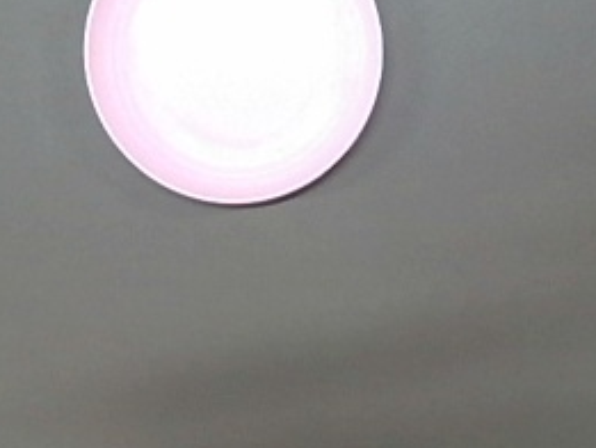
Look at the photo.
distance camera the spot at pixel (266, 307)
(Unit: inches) Somewhere near 24.7 in.
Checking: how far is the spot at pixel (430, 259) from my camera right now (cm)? 62.1 cm.
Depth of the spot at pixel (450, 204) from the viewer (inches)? I'd say 24.3 in.
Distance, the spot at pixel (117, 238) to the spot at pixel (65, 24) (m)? Somewhere around 0.152 m.
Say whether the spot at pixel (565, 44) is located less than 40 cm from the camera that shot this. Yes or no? No.
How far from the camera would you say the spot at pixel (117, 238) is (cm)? About 62.5 cm from the camera.
